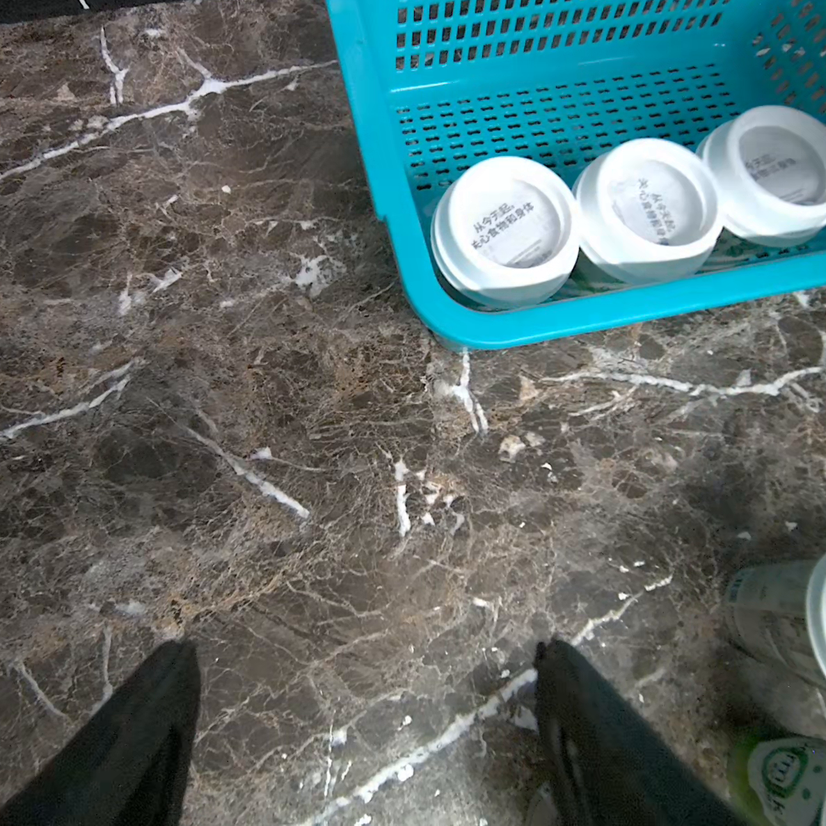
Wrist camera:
> How should the gripper move sideways to line up with the turquoise basket at (x=547, y=76): to the left or to the right? Format: JSON
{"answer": "right"}
> With the yogurt cup at (x=505, y=215) as the reference, is the turquoise basket at (x=547, y=76) down or up on screen? Format: JSON
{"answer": "up"}
> Quick check: is the end effector to the left of the yogurt cup at (x=505, y=215)? Format: JSON
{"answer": true}
> depth check: moving the turquoise basket at (x=547, y=76) to the yogurt cup at (x=505, y=215), does it go closer to the camera or farther from it? Format: JSON
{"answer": "closer"}
